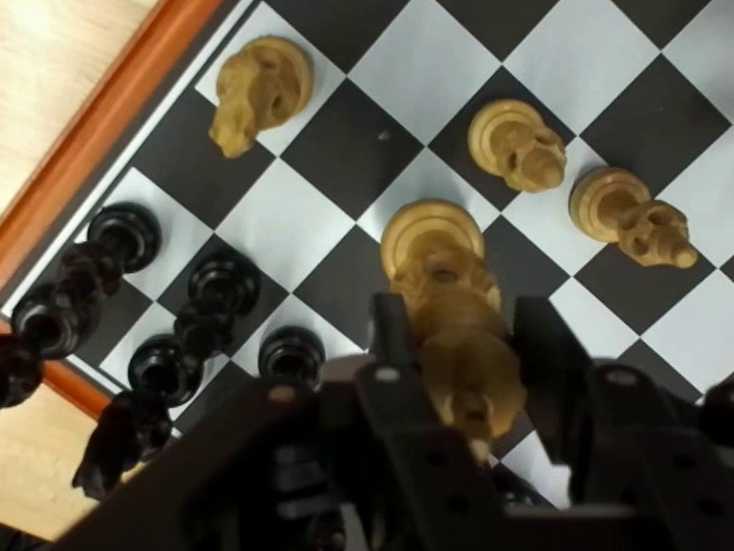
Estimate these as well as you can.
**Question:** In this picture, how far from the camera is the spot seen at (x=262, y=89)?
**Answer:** The spot seen at (x=262, y=89) sits about 7.7 inches away.

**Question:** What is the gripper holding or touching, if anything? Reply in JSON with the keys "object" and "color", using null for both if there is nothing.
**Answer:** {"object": "chess piece", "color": "light tan"}

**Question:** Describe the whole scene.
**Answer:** The camera looks down on a checkered game board with a reddish-brown border, resting on a pale wooden surface. Carved light tan pieces stand on the squares, and dark, glossy pieces are gathered toward the lower left. The dark gripper reaches in from the bottom of the view.

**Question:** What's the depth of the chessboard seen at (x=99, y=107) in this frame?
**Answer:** Its depth is about 10.5 inches.

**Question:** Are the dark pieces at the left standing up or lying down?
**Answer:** The dark pieces at the left are standing upright.

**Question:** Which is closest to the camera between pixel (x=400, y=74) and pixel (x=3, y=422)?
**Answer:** Pixel (x=400, y=74) is closest.

